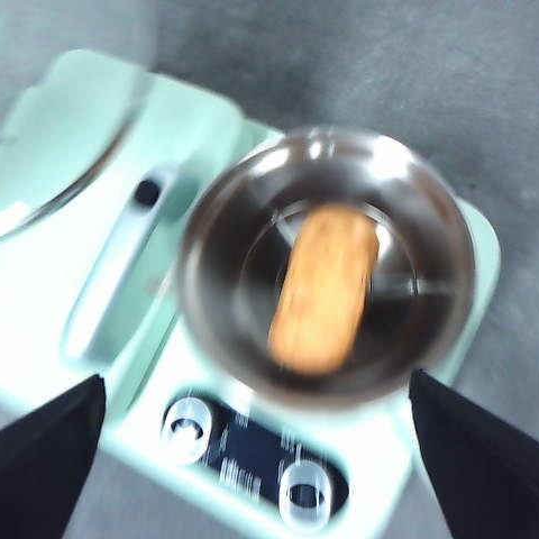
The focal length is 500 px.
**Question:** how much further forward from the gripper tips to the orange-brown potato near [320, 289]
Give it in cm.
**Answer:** 13.6cm.

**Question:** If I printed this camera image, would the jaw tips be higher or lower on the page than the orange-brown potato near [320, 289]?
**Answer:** Lower.

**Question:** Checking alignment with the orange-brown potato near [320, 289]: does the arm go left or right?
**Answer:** Right.

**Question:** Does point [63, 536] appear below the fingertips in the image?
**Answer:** Yes.

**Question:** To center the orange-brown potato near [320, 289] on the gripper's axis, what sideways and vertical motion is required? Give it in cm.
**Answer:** Right 3.2cm and down 3.3cm.

